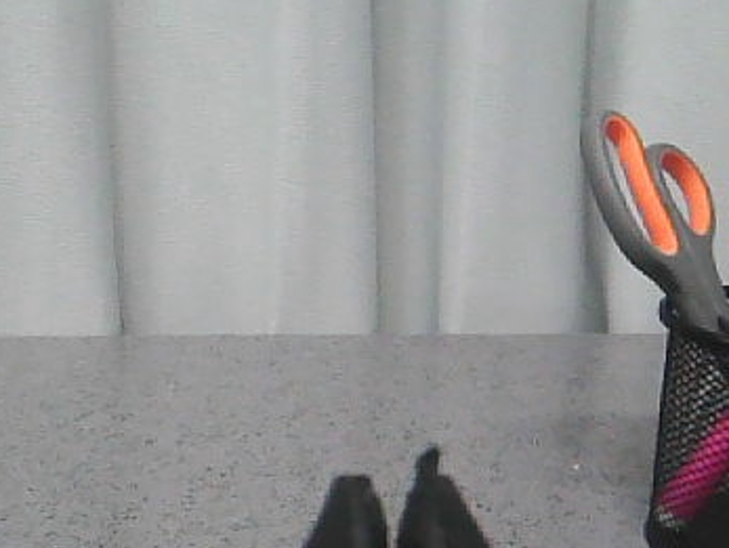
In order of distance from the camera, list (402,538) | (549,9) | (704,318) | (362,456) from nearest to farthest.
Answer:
(402,538) → (704,318) → (362,456) → (549,9)

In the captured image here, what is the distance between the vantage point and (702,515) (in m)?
0.387

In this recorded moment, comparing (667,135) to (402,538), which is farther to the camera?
(667,135)

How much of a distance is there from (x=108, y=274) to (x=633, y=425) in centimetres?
31.8

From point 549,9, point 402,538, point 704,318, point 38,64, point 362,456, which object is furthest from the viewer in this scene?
point 549,9

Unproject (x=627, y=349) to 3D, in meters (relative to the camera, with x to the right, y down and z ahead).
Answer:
(0.163, 0.047, 0.641)

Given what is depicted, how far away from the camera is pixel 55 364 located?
22.88 inches

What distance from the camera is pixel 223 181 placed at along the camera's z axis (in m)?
0.636

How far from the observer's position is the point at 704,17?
0.619 meters

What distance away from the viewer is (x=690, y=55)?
2.057 ft

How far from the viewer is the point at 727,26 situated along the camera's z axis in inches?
24.32

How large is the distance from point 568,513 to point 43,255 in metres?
0.347

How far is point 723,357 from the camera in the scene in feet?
1.190

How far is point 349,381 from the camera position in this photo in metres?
0.572

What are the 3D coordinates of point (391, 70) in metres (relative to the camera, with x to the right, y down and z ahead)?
(0.017, -0.126, 0.637)

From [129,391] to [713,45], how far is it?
0.397 metres

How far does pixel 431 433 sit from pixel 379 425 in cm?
2.7

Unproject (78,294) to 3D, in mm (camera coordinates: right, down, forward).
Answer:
(-170, 12, 626)

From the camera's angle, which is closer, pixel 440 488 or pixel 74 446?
pixel 440 488

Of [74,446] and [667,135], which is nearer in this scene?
[74,446]

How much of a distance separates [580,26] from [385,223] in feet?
0.572

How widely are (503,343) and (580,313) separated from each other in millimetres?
73

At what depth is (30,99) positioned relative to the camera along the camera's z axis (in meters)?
0.590
